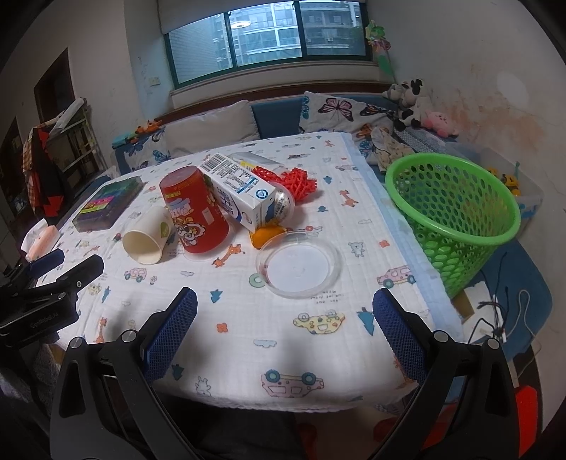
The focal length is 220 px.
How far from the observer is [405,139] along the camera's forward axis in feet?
3.56

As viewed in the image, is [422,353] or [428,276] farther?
[428,276]

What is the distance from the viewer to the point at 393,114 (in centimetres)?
113.8

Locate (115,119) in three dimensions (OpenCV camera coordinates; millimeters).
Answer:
(-1437, -923, 1257)

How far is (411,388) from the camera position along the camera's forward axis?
134 mm

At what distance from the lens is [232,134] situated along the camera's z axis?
1.19 m

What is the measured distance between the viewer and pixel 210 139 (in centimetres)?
118.7

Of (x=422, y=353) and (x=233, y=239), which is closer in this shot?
(x=422, y=353)

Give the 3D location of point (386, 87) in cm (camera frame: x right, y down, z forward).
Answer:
(80.7, -111.7, 132.6)

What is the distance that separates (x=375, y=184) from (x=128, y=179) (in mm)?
672

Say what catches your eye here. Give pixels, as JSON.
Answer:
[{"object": "clear lid", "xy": [299, 266]}]

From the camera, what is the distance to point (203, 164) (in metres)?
0.27

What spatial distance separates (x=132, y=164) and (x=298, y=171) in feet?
5.09

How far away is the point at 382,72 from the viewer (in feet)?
4.94

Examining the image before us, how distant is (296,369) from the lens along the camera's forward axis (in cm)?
16.7

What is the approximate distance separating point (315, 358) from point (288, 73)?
210.3cm

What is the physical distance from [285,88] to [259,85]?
46.8 centimetres

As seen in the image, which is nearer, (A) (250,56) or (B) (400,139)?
(B) (400,139)
